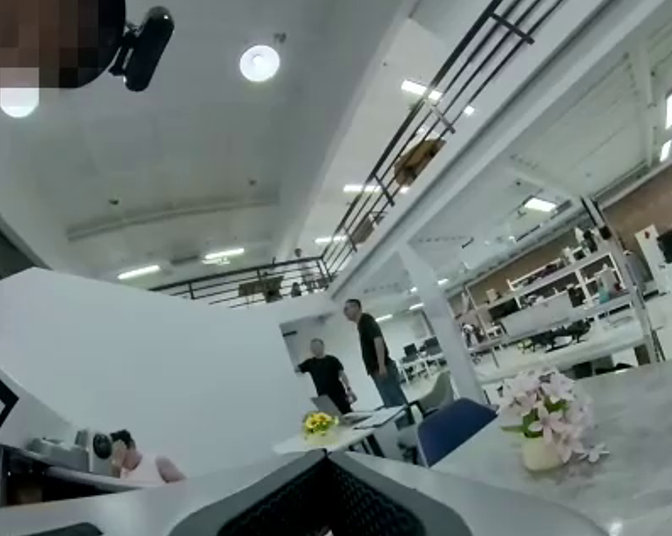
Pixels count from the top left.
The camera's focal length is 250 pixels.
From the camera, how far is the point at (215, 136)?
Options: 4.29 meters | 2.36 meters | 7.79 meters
4.29 meters

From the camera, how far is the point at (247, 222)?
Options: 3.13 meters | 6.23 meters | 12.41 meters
6.23 meters

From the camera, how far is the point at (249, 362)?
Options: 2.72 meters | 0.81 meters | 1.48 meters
2.72 meters

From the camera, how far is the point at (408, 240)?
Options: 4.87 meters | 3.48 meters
3.48 meters

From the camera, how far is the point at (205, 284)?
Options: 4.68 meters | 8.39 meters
4.68 meters

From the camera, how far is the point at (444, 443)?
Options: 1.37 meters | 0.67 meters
0.67 meters

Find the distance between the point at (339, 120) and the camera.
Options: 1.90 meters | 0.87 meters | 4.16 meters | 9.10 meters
4.16 meters

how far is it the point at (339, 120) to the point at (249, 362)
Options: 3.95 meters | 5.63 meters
3.95 meters

